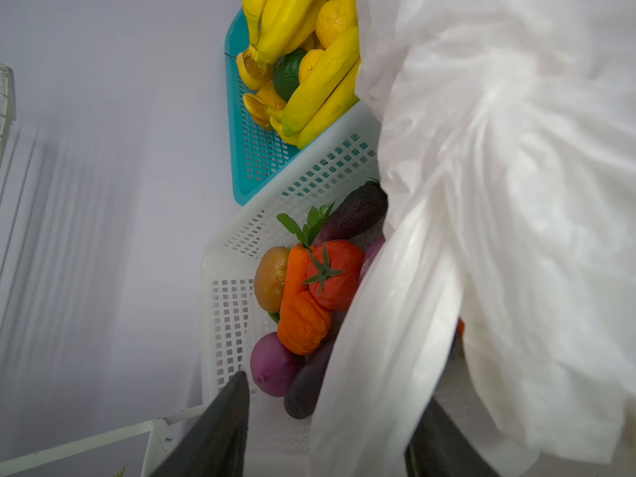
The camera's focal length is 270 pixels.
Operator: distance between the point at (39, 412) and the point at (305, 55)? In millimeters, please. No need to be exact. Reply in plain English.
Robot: The actual distance between the point at (39, 412) and the point at (305, 55) is close to 524mm.
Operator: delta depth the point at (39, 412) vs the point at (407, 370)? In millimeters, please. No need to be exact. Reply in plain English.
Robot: Seen from the camera, the point at (39, 412) lies further off than the point at (407, 370) by about 260mm.
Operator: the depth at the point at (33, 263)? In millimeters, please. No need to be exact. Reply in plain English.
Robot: The distance between the lens and the point at (33, 263) is 322mm.
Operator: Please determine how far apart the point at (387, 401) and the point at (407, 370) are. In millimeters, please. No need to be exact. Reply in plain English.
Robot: In the real scene, the point at (387, 401) and the point at (407, 370) are separated by 10mm, point to point.
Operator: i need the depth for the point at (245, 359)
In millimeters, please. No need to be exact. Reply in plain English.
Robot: Relative to the camera, the point at (245, 359) sits at a depth of 384mm.
